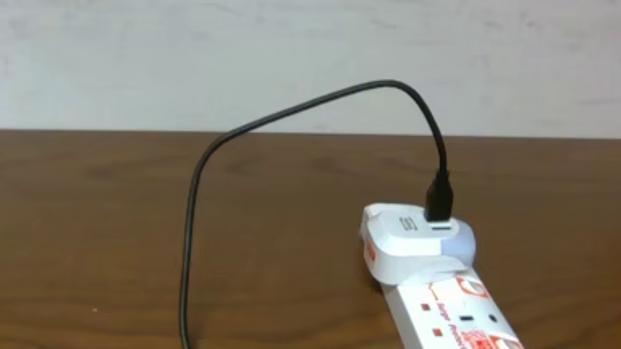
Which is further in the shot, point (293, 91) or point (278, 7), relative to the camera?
point (293, 91)

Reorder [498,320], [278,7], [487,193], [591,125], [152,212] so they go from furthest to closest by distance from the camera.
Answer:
[591,125], [278,7], [487,193], [152,212], [498,320]

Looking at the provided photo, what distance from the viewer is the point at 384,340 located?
0.331 metres

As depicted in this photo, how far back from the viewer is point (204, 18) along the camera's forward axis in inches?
22.39

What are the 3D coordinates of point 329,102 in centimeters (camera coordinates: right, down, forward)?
(2.0, -8.4, 63.3)

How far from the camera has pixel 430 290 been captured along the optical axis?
345 mm

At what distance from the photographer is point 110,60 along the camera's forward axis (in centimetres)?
57.3

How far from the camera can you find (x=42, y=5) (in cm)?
53.7

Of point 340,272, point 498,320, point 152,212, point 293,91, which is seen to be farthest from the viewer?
point 293,91

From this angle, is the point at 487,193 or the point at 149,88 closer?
the point at 487,193

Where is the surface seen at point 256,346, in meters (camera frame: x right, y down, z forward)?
(-0.034, 0.107, 0.317)

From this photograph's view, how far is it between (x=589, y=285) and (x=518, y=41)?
1.071 feet

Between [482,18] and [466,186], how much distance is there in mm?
206

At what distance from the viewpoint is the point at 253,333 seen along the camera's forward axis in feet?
1.072

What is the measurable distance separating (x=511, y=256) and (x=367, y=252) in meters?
0.141

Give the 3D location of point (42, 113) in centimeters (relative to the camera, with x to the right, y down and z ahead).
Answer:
(-31.0, -7.1, 58.6)

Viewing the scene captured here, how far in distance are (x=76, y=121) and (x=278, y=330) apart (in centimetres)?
40.1

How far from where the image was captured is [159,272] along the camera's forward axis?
0.372 m

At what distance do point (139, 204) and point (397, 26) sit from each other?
0.344 meters

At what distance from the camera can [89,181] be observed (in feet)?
1.597

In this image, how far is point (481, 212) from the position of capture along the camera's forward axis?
492mm

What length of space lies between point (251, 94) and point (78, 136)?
203 mm

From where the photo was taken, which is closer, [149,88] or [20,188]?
[20,188]
